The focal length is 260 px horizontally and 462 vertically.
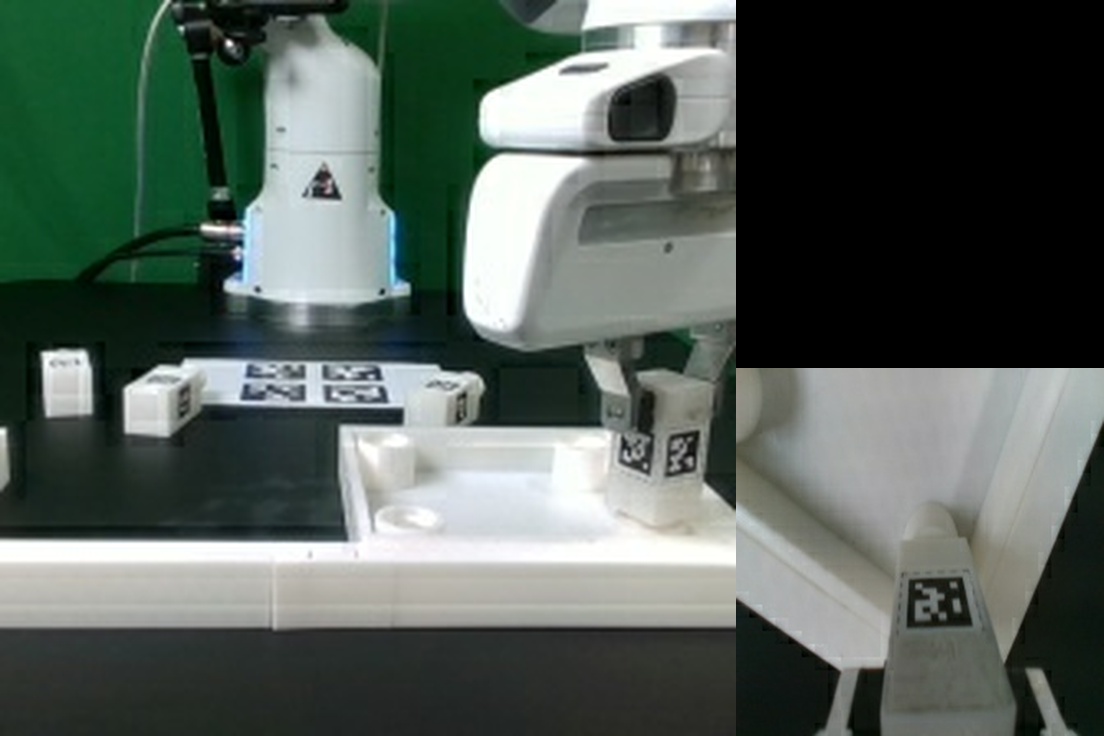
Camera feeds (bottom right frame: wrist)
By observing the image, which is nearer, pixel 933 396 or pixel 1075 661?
pixel 933 396

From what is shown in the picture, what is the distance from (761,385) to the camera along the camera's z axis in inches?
5.08

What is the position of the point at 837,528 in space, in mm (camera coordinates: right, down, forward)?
(-48, -7, 146)

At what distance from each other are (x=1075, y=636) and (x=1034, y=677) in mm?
108

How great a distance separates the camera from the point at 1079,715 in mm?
179

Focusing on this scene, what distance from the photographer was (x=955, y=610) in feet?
0.256

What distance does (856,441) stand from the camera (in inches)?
5.40

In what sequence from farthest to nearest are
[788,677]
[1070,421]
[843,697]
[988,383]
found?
[788,677] > [988,383] > [1070,421] > [843,697]

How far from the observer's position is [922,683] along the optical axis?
2.44 inches

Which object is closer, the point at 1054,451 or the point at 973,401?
the point at 1054,451

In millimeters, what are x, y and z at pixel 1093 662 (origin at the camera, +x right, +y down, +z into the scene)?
(112, 42, 170)

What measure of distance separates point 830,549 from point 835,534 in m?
0.011

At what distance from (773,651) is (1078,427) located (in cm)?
18.0

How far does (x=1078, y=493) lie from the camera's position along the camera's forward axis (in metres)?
0.147

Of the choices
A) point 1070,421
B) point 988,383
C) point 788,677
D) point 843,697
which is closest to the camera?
point 843,697

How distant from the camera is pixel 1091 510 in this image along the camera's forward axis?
14.9 centimetres

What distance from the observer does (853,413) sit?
13.4 centimetres

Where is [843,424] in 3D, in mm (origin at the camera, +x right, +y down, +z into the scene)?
(-41, -36, 135)

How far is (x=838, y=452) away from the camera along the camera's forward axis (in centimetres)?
13.8

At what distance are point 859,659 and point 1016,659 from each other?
100 millimetres

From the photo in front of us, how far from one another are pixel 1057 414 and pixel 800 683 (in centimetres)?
16.8

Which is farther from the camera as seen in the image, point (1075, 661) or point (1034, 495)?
point (1075, 661)

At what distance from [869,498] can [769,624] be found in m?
0.077
